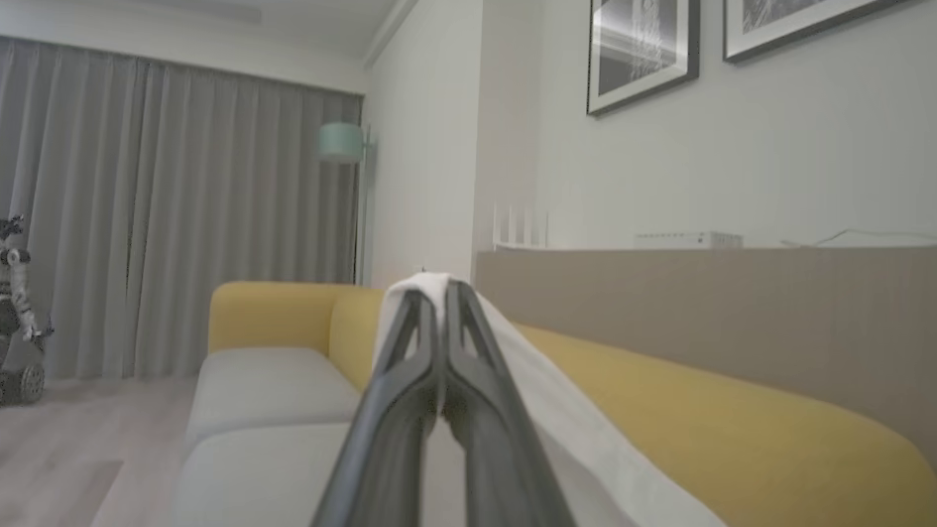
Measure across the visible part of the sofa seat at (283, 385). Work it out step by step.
Real size ≈ 55.9 cm
Edge pixels: (193, 404), (340, 374)
Apparent size = √((340 - 193)² + (404 - 374)²) = 150 px
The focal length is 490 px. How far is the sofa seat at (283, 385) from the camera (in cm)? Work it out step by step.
Depth = focal length × real size / apparent size = 490 × 55.9 / 150 = 182.6 cm
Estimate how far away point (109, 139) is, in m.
3.05
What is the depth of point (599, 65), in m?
1.57
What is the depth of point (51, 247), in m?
2.90
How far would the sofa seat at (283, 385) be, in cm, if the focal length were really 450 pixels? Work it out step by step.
Depth = focal length × real size / apparent size = 450 × 55.9 / 150 = 167.7 cm
